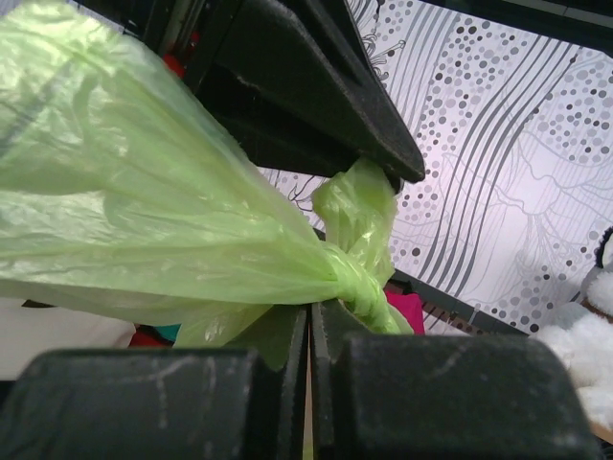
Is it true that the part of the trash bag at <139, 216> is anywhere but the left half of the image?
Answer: no
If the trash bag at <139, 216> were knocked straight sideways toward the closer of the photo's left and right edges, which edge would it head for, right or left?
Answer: left
